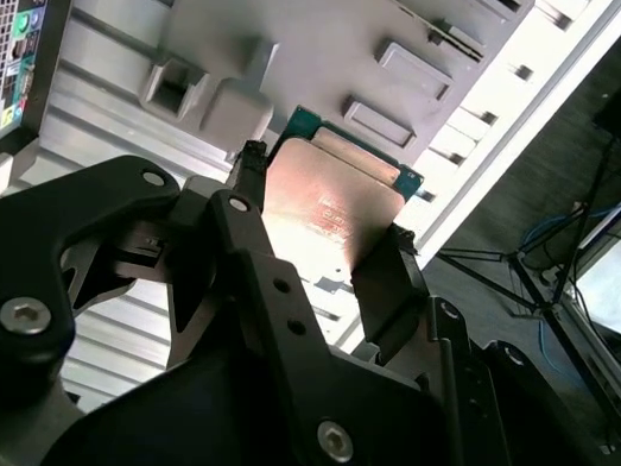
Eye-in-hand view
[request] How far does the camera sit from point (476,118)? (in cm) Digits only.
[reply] 38.0
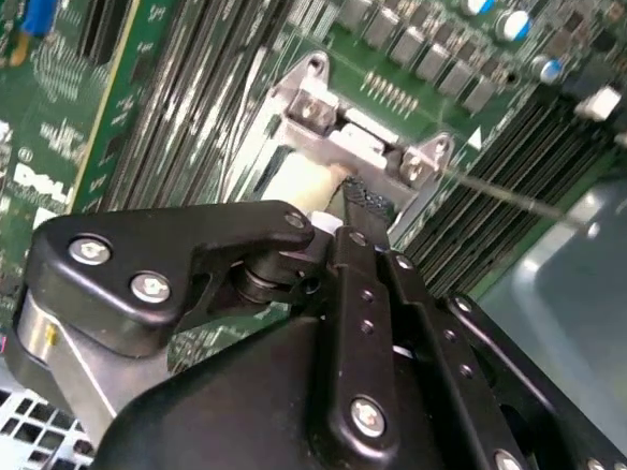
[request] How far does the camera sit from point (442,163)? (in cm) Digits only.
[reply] 16.4
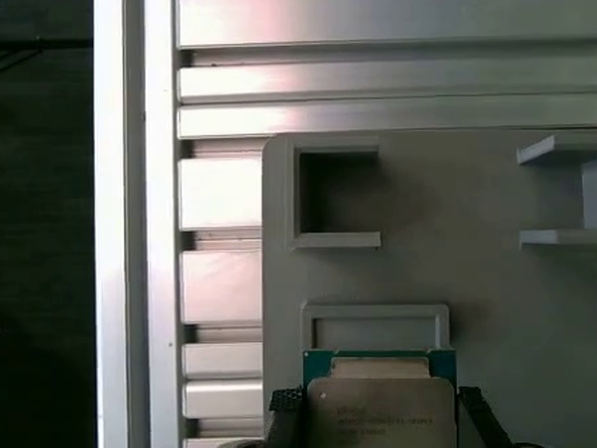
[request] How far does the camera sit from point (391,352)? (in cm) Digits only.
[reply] 17.0
